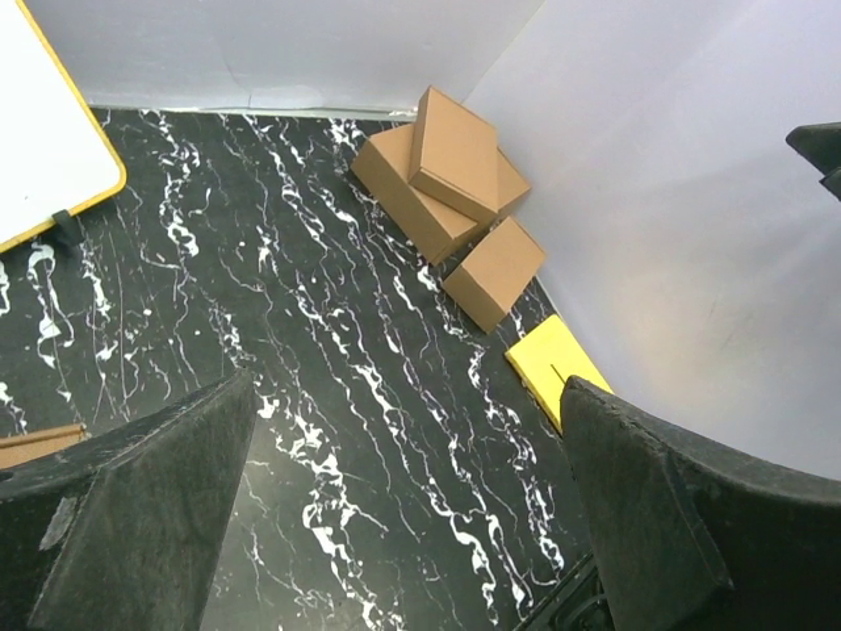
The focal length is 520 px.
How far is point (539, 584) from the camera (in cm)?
58.8
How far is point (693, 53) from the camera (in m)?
0.688
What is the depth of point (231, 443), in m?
0.130
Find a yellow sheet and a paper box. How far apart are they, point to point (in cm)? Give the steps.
Yellow sheet: pixel (547, 355), depth ~ 76.4 cm
Paper box: pixel (436, 229), depth ~ 70.3 cm
Offset across the image ~ 24.2 cm
Depth offset = 76.4 - 70.3 = 6.1 cm
Distance = sqrt(offset across the image**2 + depth offset**2) = sqrt(24.2**2 + 6.1**2) = 25.0 cm
